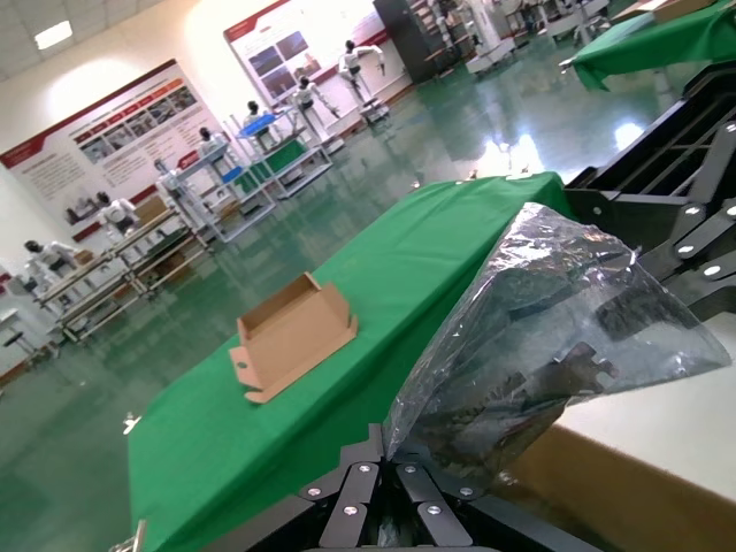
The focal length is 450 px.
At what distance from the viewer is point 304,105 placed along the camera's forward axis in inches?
298.46

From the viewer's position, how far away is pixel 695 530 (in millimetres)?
276

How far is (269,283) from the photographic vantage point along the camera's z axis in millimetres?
4269

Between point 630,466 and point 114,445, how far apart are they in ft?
11.734

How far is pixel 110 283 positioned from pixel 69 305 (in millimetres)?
819

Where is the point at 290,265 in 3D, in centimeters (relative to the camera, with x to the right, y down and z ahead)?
(-72.5, -8.6, 439.7)

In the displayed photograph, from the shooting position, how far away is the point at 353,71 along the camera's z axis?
7950mm

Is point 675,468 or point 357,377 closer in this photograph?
point 675,468

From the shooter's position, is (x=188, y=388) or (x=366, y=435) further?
(x=188, y=388)

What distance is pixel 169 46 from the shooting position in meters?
7.461

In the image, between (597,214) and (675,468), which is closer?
(675,468)

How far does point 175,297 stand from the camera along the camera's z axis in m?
5.779

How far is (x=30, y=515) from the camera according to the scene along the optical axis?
9.448 ft

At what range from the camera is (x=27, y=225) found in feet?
22.194

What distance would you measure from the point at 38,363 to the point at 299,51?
6732 millimetres

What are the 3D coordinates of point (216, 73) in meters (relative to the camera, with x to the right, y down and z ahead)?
(-2.580, -3.498, 7.802)

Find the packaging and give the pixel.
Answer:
[553, 334]

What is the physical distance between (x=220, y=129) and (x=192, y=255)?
2563 millimetres
